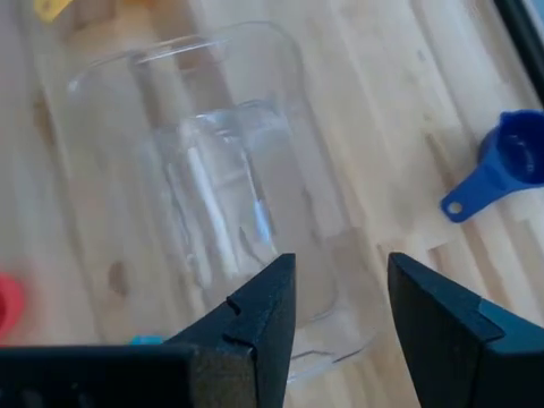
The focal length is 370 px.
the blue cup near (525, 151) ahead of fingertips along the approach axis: 0.284 meters.
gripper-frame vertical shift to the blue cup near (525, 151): Down by 0.026 meters.
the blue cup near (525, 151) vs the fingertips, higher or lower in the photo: Higher.
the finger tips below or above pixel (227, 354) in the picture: Above.
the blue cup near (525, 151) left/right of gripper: Right.
